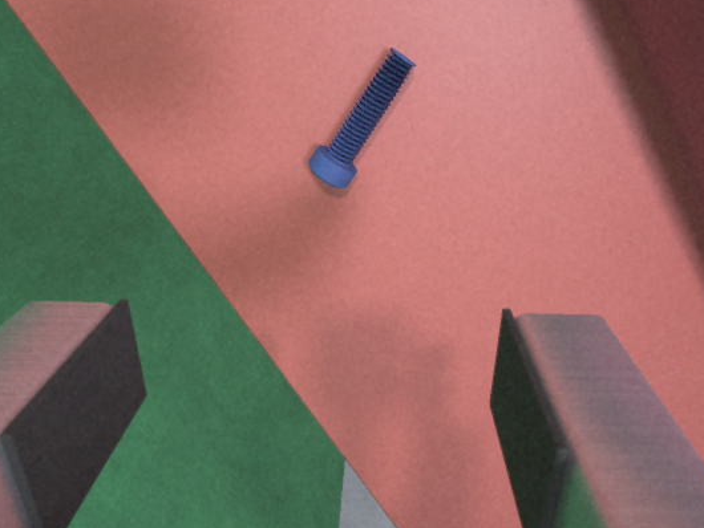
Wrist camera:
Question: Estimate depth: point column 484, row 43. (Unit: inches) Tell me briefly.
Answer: It's 8.0 inches away.

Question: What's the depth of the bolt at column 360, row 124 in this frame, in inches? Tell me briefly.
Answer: Approximately 8.1 inches.

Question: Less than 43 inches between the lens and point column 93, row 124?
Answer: Yes

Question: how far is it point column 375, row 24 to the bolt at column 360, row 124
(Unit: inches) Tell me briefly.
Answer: About 1.5 inches.

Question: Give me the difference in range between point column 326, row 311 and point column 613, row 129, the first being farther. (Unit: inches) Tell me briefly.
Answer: By about 1.7 inches.

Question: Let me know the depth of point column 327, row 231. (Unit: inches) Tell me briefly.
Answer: I'd say 9.4 inches.

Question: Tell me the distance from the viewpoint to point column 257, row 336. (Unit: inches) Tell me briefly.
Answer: The depth is 10.5 inches.

